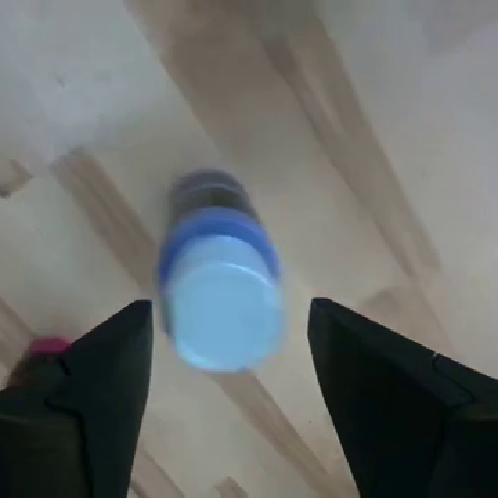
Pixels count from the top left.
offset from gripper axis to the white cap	left by 5mm, up by 7mm
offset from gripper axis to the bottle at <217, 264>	left by 6mm, up by 17mm
